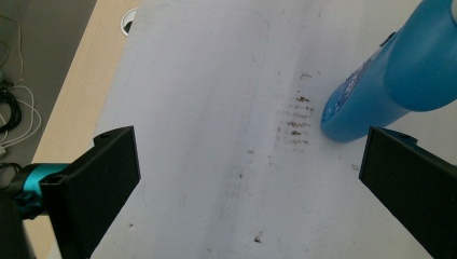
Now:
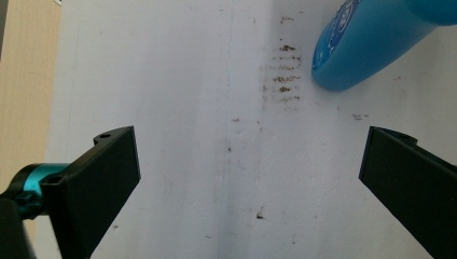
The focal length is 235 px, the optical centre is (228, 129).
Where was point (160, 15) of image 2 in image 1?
[203, 56]
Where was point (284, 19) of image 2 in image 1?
[303, 76]
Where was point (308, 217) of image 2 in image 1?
[300, 249]
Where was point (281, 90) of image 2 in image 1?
[293, 133]
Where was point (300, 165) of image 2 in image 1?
[299, 201]
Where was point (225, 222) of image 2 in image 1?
[226, 240]
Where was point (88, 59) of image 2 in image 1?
[139, 81]
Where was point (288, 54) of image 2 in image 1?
[303, 104]
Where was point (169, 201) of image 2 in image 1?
[181, 211]
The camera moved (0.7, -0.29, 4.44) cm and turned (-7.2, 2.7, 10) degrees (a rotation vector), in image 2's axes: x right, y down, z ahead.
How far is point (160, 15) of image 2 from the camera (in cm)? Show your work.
Match in image 1: (203, 56)
Lens distortion: small
Without the rotation = (203, 56) rotated by (7.2, -2.7, -10) degrees = (175, 28)
Parallax in x = 175 − 160 = 15 px
Pixels from centre = 175 − 228 = -53 px
Depth = (focal length × move right − pixels from centre × move ahead) ÷ parallax = (235 × 0.7 − (-53) × 4.44) ÷ 15 = (164.5 − (-235.32)) ÷ 15 = 399.82 ÷ 15 = 26.7 cm
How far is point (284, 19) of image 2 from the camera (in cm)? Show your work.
Match in image 1: (303, 76)
Lens distortion: small
Without the rotation = (303, 76) rotated by (7.2, -2.7, -10) degrees = (281, 33)
Parallax in y = 33 − 19 = 14 px
Pixels from centre = 33 − 129 = -96 px
Depth = (focal length × move down − pixels from centre × move ahead) ÷ parallax = (235 × (-0.29) − (-96) × 4.44) ÷ 14 = (-68.15 − (-426.24)) ÷ 14 = 358.09 ÷ 14 = 25.6 cm
